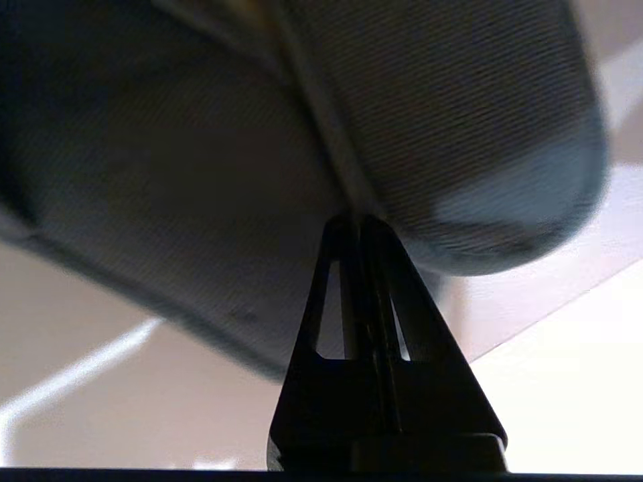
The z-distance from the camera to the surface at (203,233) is 7in.
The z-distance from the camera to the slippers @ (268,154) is 6in.
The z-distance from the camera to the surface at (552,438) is 10in.
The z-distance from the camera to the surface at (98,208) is 6in.
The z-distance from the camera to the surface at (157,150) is 6in.
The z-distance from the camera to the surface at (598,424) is 10in.
